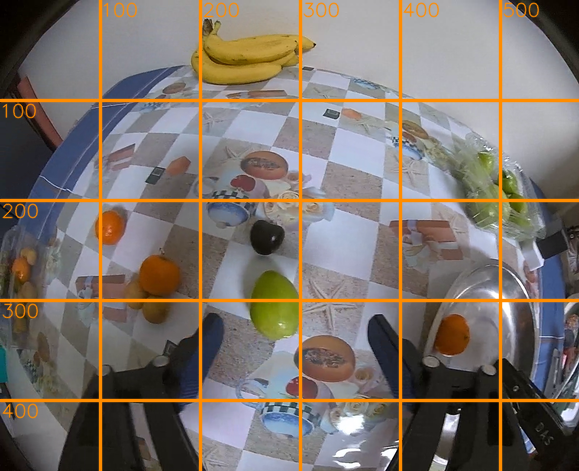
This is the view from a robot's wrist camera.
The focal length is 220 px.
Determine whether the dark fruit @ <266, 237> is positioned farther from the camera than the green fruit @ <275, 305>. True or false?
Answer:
true
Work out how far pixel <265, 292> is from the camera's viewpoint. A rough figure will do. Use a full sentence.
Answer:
The distance from the camera to pixel <265, 292> is 6 inches.
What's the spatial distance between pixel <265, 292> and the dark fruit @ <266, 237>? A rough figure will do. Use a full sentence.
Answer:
The segment joining pixel <265, 292> and the dark fruit @ <266, 237> has a length of 2 inches.
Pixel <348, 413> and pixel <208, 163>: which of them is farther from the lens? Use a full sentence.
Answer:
Out of pixel <348, 413> and pixel <208, 163>, the one further from the camera is pixel <208, 163>.
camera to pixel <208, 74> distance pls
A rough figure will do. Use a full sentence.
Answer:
The camera is separated from pixel <208, 74> by 10 inches.
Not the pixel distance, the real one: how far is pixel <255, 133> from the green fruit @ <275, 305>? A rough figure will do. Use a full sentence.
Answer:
From pixel <255, 133> to the green fruit @ <275, 305> it is 8 inches.
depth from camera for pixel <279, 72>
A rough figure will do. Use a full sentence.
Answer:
The distance from the camera to pixel <279, 72> is 12 inches.
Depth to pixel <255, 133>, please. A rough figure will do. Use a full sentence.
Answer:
The distance from the camera to pixel <255, 133> comes out to 9 inches.
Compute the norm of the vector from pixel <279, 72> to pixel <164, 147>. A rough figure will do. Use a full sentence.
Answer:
The distance separating pixel <279, 72> and pixel <164, 147> is roughly 10 inches.
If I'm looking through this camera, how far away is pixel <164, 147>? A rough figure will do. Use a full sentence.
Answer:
From the viewpoint of this photo, pixel <164, 147> is 9 inches away.
